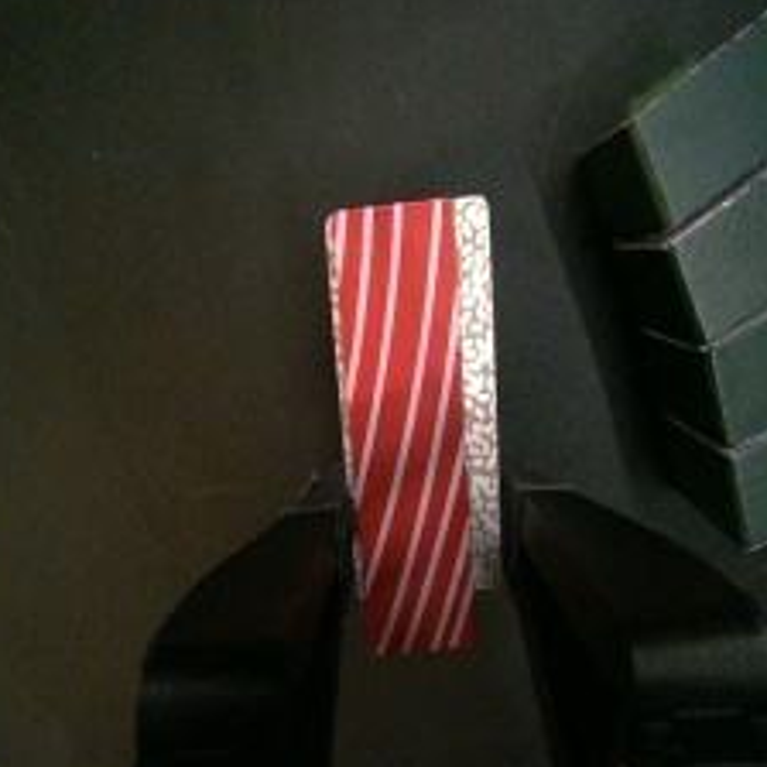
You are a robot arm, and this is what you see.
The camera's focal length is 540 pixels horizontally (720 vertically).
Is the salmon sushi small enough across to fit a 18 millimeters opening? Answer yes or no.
No.
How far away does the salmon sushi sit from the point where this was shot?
Approx. 116 millimeters.
